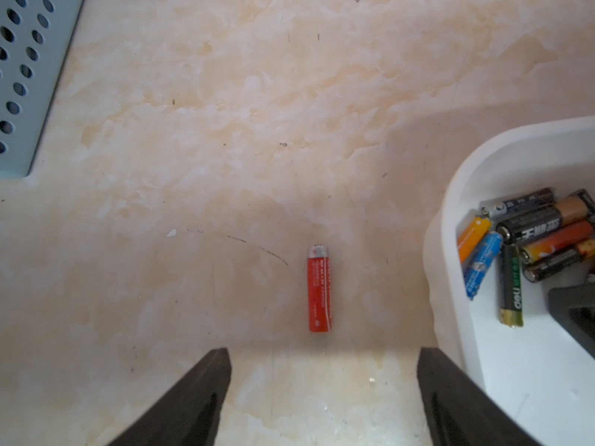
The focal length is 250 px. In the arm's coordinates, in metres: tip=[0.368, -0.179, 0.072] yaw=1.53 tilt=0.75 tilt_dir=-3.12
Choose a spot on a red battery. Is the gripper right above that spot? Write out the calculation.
Red battery: pixel (317, 264)
Going straight down, the gripper lands at: (326, 336)
Offset right in the picture ≈ -0.006 m
Offset up in the picture ≈ 0.041 m
Picture right, in the arm's axes = (cos(yaw), sin(yaw)) = (cos(1.53), sin(1.53)) = (0.041, 0.999)
Picture up, in the arm's axes = (-sin(yaw), cos(yaw)) = (-0.999, 0.041)
Move = offset right × picture right + offset up × picture up = -0.006 × (0.041, 0.999) + 0.041 × (-0.999, 0.041) = (-0.041, -0.004) m
Goal = tip + move = (0.368, -0.179) + (-0.041, -0.004) = (0.327, -0.183) m
Length of the move = √((-0.041)² + (-0.004)²) = 0.041 m
Lined up (within 0.02 m)? 0.041 ≥ 0.02, so no
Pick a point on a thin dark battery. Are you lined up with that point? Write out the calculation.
Thin dark battery: pixel (510, 312)
Going straight down, the gripper lands at: (326, 336)
Offset right in the picture ≈ 0.107 m
Offset up in the picture ≈ 0.014 m
Picture right, in the arm's axes = (cos(yaw), sin(yaw)) = (cos(1.53), sin(1.53)) = (0.041, 0.999)
Picture up, in the arm's axes = (-sin(yaw), cos(yaw)) = (-0.999, 0.041)
Move = offset right × picture right + offset up × picture up = 0.107 × (0.041, 0.999) + 0.014 × (-0.999, 0.041) = (-0.010, 0.107) m
Goal = tip + move = (0.368, -0.179) + (-0.010, 0.107) = (0.358, -0.072) m
Length of the move = √((-0.010)² + 0.107²) = 0.107 m
Lined up (within 0.02 m)? 0.107 ≥ 0.02, so no
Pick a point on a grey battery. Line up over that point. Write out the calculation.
Grey battery: pixel (501, 206)
Going straight down, the gripper lands at: (326, 336)
Offset right in the picture ≈ 0.110 m
Offset up in the picture ≈ 0.074 m
Picture right, in the arm's axes = (cos(yaw), sin(yaw)) = (cos(1.53), sin(1.53)) = (0.041, 0.999)
Picture up, in the arm's axes = (-sin(yaw), cos(yaw)) = (-0.999, 0.041)
Move = offset right × picture right + offset up × picture up = 0.110 × (0.041, 0.999) + 0.074 × (-0.999, 0.041) = (-0.069, 0.113) m
Goal = tip + move = (0.368, -0.179) + (-0.069, 0.113) = (0.299, -0.066) m
Length of the move = √((-0.069)² + 0.113²) = 0.132 m
Lined up to begin with (within 0.02 m)? 0.132 ≥ 0.02, so no
